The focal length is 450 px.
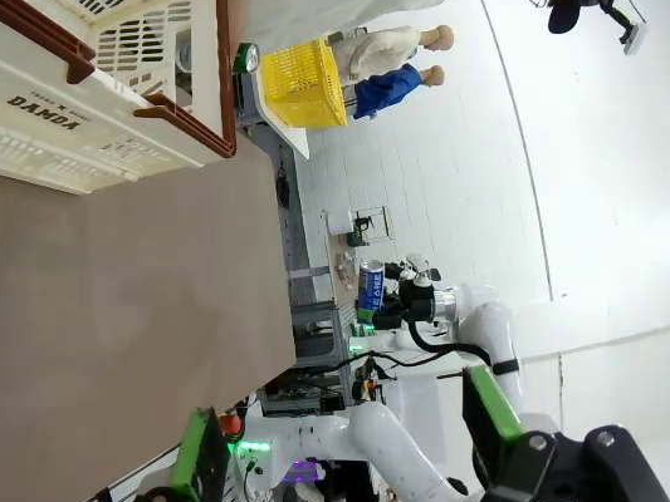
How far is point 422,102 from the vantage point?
4767 mm

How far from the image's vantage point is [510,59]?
4.52 meters

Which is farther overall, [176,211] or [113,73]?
[176,211]

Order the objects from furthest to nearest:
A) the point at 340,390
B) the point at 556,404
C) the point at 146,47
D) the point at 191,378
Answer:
the point at 556,404 > the point at 340,390 > the point at 191,378 > the point at 146,47

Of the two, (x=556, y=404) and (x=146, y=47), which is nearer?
(x=146, y=47)

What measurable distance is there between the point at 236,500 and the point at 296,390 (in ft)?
8.03

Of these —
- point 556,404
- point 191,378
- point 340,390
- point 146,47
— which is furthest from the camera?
point 556,404

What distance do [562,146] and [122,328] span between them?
483.1cm

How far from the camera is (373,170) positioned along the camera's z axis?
4.89 metres

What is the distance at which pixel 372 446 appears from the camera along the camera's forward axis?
0.99 meters

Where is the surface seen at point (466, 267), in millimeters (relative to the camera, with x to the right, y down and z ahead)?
(1369, 169, 4561)

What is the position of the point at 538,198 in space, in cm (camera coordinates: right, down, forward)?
(212.2, -55.7, 439.2)

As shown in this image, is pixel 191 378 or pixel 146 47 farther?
pixel 191 378

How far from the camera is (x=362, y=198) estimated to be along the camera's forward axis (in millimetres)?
4912

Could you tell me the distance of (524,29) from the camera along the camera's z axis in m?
4.48

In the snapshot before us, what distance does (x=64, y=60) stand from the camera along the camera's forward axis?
21.7 centimetres

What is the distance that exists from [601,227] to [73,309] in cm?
486.0

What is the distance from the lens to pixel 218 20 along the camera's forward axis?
46.9 cm

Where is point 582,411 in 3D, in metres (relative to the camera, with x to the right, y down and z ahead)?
(2.634, 1.668, 4.104)

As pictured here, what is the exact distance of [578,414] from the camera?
4109 millimetres

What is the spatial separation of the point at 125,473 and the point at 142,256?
0.29 metres

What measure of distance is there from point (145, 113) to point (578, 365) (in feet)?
15.98

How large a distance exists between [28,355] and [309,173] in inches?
190.67
